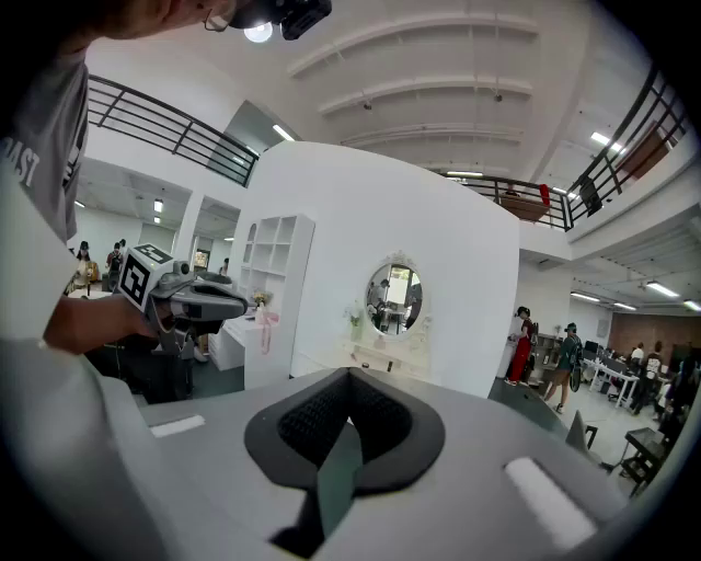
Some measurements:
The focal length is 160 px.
1. Seen from the camera, which is farther off, the table at (378,354) or point (424,373)?
table at (378,354)
2. Between the table at (378,354) and point (337,353), what's the distance (m)? Digits only.
0.33
3. what is distance between point (426,153) and point (355,248)
[m] Digits only.
5.09
4. Tell me the distance from the camera to point (337,353). [m] Digits only.
1.25
5. Based on this photo, what's the distance between point (424,373) and point (381,237) (m)? Digits only.
1.16
6. dist point (400,241) to point (358,176) (m)? Digits only.
0.91
